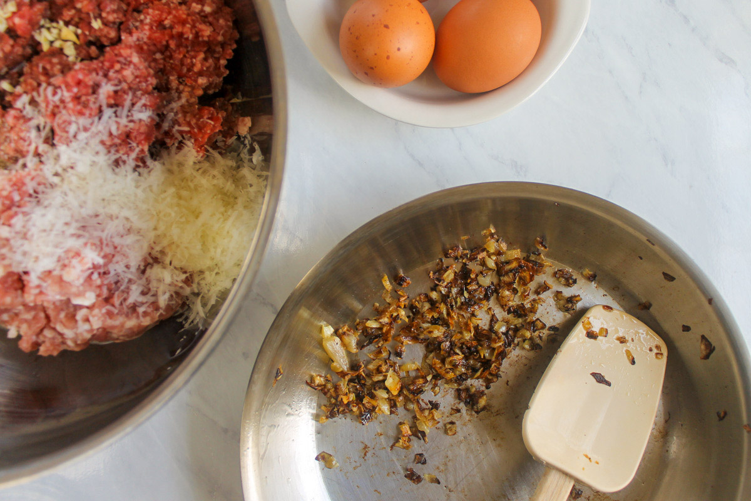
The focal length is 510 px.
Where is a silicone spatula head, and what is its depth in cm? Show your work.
Pixel: (598, 400)
Endpoints: (564, 498), (626, 313)
Apparent span = sqrt((626 - 564)^2 + (498 - 313)^2) = 195 px
Actual span: about 8.8 cm
Distance = focal length * actual span / apparent span = 510 * 8.8 / 195 = 23.0 cm
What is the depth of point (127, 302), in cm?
19.9
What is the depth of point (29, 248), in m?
0.19
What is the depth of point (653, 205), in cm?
25.0
